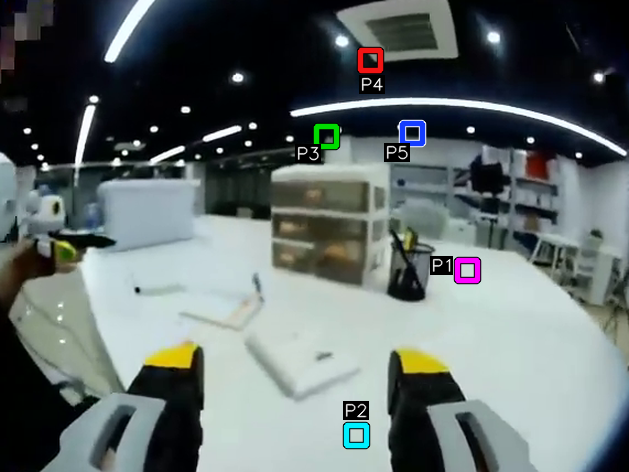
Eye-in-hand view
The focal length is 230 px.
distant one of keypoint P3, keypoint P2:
Keypoint P3
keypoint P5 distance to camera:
4.7m
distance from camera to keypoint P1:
0.6m
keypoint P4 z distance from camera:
2.3m
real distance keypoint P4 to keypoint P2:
3.3m
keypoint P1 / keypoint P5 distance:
5.1m
